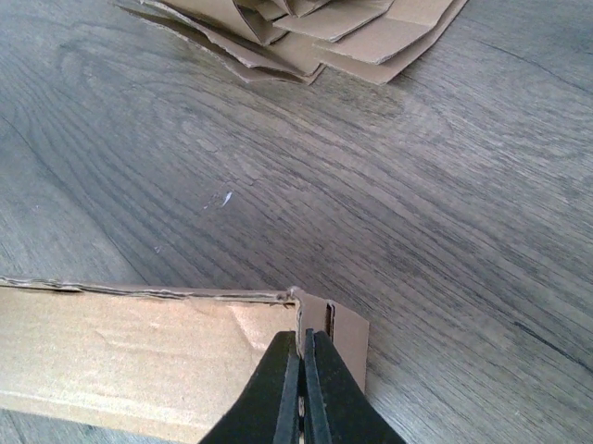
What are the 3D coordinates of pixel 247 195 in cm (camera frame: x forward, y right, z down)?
(25.3, -3.3, -1.8)

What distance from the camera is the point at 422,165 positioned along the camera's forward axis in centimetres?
22.1

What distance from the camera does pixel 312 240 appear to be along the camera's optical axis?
228mm

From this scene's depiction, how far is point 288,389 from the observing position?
6.6 centimetres

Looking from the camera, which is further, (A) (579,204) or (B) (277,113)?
(B) (277,113)

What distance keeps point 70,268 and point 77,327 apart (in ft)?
0.594

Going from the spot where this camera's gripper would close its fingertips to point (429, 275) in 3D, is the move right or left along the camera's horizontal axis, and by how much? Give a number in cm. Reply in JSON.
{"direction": "right", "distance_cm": 7.3}

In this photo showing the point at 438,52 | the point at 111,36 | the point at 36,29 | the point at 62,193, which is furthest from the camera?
the point at 36,29

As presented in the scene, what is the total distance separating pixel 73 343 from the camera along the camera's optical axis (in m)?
0.133

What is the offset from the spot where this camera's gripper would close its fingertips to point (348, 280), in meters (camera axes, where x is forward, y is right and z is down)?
(0.118, 0.030, 0.000)

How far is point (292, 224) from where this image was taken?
0.774 ft

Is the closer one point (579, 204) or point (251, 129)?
point (579, 204)

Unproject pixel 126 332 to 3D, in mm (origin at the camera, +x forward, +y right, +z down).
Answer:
(125, -59, 39)

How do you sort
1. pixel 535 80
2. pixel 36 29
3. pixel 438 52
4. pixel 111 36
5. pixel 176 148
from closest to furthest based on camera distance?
pixel 535 80, pixel 438 52, pixel 176 148, pixel 111 36, pixel 36 29

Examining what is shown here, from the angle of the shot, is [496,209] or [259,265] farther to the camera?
[259,265]

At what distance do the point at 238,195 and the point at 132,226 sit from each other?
0.090 meters

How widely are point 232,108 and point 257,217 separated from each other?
0.318 ft

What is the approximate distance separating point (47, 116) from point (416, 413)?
40.8cm

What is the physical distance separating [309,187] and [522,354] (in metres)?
0.149

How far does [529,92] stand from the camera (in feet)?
0.702

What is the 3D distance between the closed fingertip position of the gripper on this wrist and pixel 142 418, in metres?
0.069

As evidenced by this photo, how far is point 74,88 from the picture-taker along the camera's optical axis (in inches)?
14.02

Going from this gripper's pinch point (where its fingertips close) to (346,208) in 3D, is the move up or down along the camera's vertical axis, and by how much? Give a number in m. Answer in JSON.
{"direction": "up", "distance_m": 0.043}

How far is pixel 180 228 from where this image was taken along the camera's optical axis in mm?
263

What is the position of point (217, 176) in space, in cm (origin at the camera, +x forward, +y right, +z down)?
(26.7, -5.7, -3.4)

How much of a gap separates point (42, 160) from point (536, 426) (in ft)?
1.373

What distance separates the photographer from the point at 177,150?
28.7 cm
